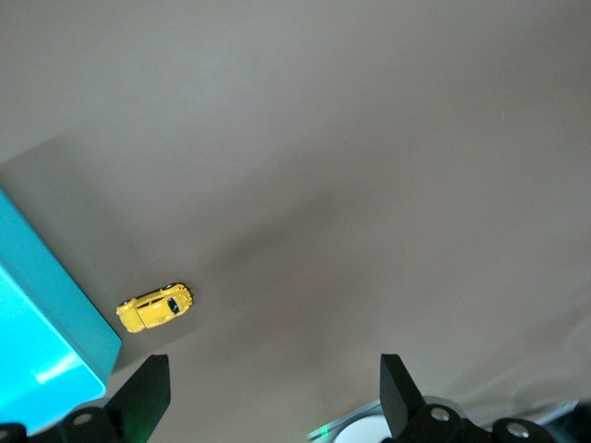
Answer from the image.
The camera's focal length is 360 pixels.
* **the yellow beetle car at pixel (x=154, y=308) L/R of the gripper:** Left.
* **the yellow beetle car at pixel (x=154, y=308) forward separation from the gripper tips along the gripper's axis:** 0.330 metres.
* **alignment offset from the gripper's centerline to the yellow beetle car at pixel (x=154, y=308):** 0.192 metres to the left, 0.084 metres down.
